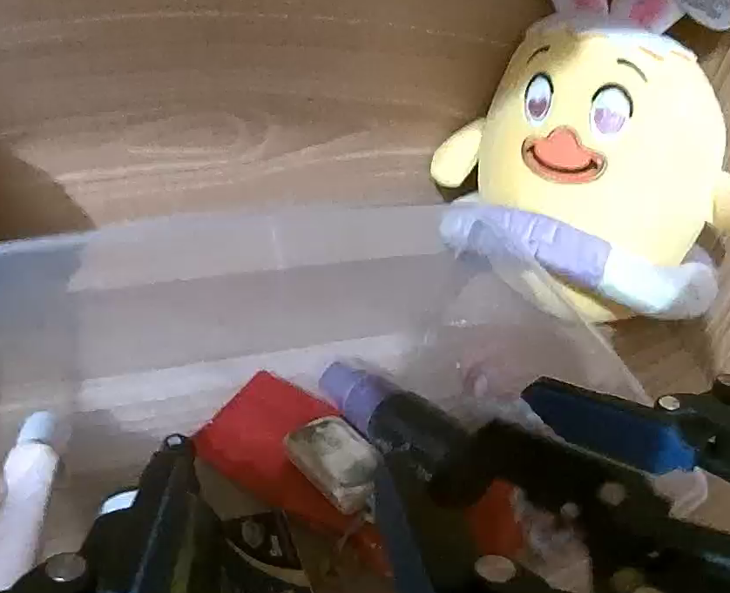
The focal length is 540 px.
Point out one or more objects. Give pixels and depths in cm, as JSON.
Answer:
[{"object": "grubby eraser", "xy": [334, 465], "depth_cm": 18.2}, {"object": "white tube", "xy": [20, 500], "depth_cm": 12.2}, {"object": "red packet", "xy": [266, 439], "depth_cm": 20.2}]

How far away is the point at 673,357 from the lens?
323 mm

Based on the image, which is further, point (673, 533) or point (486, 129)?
point (486, 129)

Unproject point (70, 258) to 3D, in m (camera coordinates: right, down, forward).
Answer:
(-0.103, -0.015, 0.168)

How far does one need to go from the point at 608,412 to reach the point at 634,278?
0.373 feet

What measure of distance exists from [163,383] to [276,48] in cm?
18.4

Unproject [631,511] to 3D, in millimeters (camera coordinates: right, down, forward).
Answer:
(63, 47, 104)

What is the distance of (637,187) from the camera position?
240 mm

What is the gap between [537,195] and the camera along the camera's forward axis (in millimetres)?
268

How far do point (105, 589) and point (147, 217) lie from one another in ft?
0.845

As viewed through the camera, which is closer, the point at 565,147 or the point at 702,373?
the point at 565,147

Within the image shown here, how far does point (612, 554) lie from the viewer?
0.097m

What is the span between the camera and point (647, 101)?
23.1 centimetres

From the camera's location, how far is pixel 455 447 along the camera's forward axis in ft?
0.540

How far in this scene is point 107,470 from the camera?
18.2 centimetres

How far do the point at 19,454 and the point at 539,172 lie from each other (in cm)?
26.5

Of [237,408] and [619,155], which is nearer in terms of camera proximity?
[237,408]

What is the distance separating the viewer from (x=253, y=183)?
1.029 ft
